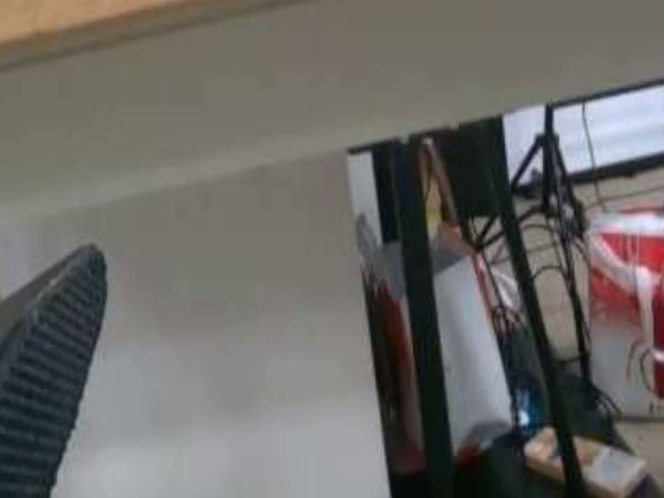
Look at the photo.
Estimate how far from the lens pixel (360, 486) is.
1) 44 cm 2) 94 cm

2

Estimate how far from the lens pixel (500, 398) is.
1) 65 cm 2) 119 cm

2

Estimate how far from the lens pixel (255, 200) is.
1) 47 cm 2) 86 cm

2

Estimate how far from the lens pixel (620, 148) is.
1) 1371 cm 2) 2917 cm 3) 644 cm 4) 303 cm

4

